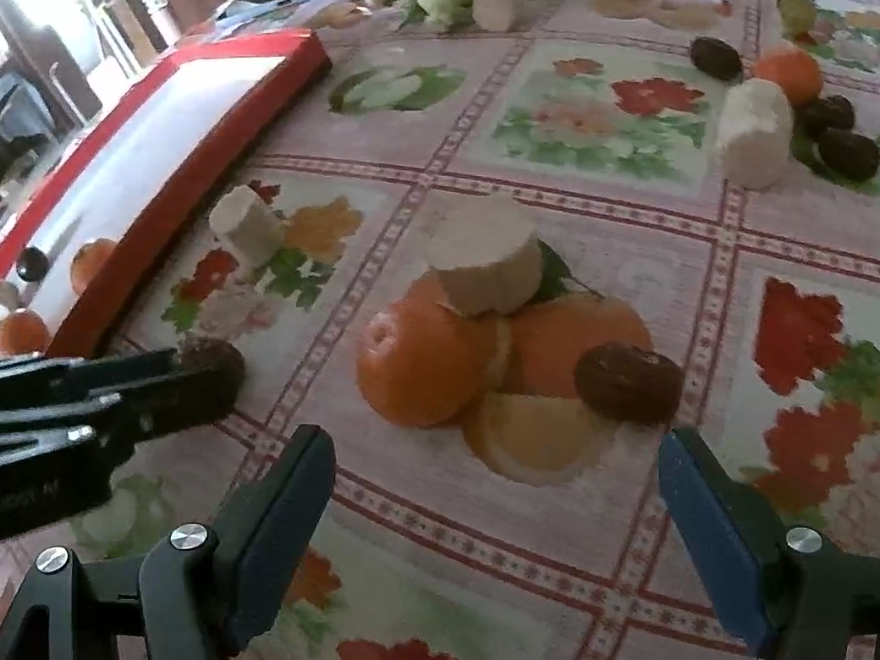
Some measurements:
Distance of the orange @ <558, 331> from the lens? Round it.

I'd estimate 6 inches.

Estimate depth: the brown fruit @ <619, 381>. Round it.

5 inches, roughly.

